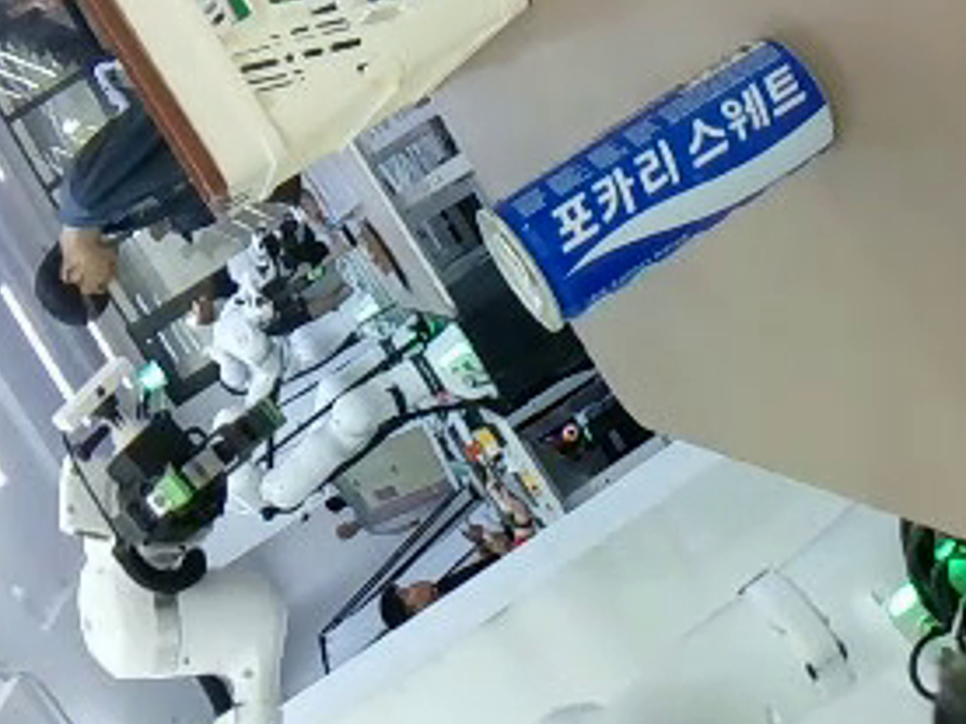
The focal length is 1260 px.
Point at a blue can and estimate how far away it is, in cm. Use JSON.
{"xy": [733, 131], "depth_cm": 45.8}
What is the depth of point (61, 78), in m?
6.285
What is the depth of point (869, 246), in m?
0.515
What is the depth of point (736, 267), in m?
0.665
